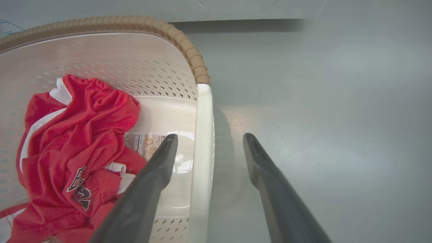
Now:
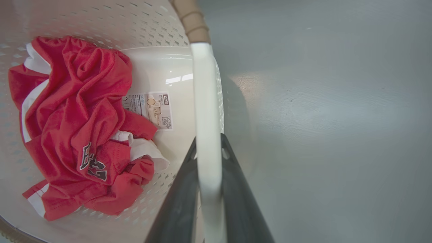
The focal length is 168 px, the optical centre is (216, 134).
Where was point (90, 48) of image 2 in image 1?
[109, 89]
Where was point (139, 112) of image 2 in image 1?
[136, 150]
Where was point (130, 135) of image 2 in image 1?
[124, 167]
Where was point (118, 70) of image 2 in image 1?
[128, 109]
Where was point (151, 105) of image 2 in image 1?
[149, 144]
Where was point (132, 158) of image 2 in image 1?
[121, 189]
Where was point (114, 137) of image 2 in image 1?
[107, 166]
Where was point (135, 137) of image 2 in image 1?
[127, 171]
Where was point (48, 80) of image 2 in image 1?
[65, 108]
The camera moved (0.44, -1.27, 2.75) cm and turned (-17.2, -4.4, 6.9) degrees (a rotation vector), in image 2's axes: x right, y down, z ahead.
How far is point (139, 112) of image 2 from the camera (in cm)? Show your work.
Same point in image 1: (136, 150)
Lens distortion: small
With the camera's turn undone = (136, 150) rotated by (17.2, 4.4, -6.9) degrees = (150, 108)
Disparity in x = 150 - 139 = 11 px
Pixels from centre = 150 - 216 = -66 px
Depth = (focal length · move right - pixels from centre · move ahead) / disparity = (168 · 0.44 - (-66) · 2.75) / 11 = (73.92 - (-181.5)) / 11 = 255.42 / 11 = 23.2 cm
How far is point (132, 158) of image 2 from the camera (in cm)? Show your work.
Same point in image 1: (121, 189)
Lens distortion: small
With the camera's turn undone = (121, 189) rotated by (17.2, 4.4, -6.9) degrees = (146, 145)
Disparity in x = 146 - 132 = 14 px
Pixels from centre = 146 - 216 = -70 px
Depth = (focal length · move right - pixels from centre · move ahead) / disparity = (168 · 0.44 - (-70) · 2.75) / 14 = (73.92 - (-192.5)) / 14 = 266.42 / 14 = 19.0 cm
